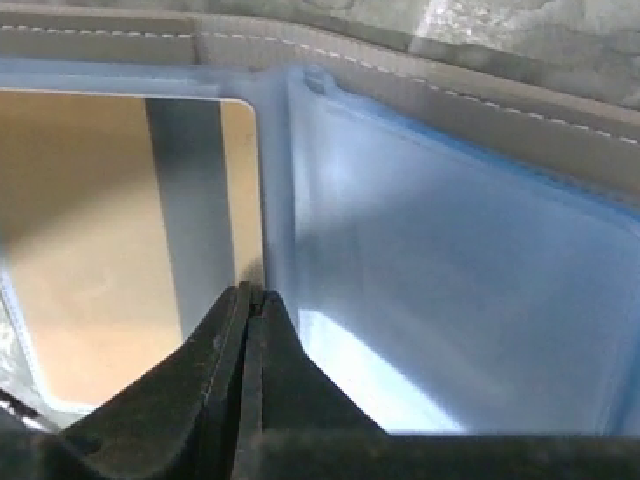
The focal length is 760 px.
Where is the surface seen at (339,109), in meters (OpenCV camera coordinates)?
(0.003, -0.021, 0.120)

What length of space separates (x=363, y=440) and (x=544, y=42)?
8.2 centimetres

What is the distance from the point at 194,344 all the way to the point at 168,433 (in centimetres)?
3.2

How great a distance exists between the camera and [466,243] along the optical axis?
0.117 meters

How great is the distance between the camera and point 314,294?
14.3cm

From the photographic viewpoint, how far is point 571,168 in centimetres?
10.6

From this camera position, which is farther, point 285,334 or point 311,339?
point 311,339

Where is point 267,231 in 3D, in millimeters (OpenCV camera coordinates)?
(-10, -2, 138)

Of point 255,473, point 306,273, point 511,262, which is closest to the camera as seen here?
point 255,473

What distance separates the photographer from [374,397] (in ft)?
0.477

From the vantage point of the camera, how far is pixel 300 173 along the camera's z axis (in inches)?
5.16

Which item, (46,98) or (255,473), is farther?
(46,98)

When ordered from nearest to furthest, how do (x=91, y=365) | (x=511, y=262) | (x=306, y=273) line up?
(x=511, y=262) → (x=306, y=273) → (x=91, y=365)

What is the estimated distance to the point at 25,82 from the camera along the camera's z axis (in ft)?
0.417

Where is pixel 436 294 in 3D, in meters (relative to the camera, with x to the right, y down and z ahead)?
(0.019, 0.009, 0.125)

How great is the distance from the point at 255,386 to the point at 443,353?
4.6 cm

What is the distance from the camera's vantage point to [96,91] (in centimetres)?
12.6

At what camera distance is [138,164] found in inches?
5.27

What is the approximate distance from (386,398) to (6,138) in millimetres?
85

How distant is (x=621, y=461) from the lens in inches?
1.31

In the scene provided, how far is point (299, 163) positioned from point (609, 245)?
52mm

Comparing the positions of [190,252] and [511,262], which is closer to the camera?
[511,262]

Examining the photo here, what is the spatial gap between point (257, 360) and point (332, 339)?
4.5 cm
